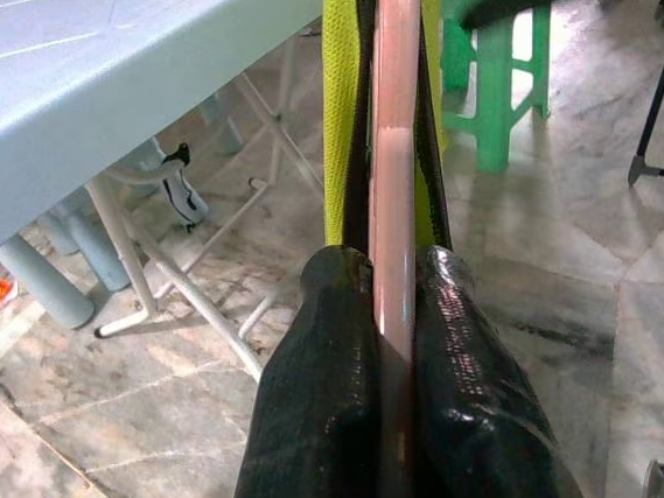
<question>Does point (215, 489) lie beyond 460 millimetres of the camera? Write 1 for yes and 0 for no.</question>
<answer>1</answer>
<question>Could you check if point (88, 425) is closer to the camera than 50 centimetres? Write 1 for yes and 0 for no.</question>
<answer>0</answer>
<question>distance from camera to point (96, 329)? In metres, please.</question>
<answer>1.117 metres</answer>
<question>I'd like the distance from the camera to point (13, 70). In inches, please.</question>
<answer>10.8 inches</answer>
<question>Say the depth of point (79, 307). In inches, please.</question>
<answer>44.3 inches</answer>
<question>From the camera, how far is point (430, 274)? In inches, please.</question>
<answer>3.1 inches</answer>
